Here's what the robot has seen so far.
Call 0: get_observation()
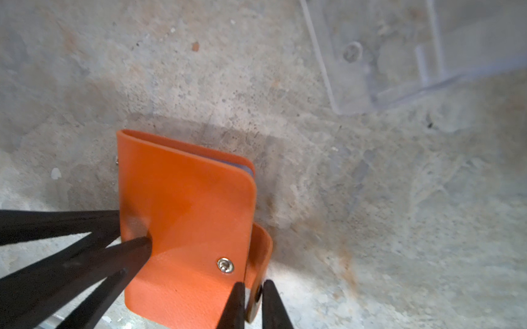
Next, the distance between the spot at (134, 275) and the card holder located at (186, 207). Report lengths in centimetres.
4.8
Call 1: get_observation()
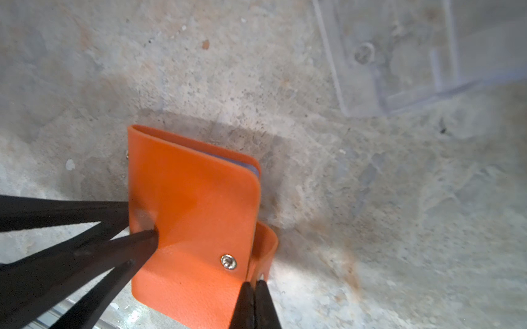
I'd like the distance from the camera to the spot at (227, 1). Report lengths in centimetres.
8.8
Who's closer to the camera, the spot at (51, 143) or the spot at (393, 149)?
spot at (393, 149)
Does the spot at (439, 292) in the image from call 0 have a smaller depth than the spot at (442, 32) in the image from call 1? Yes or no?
No
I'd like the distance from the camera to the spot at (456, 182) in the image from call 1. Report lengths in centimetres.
8.8
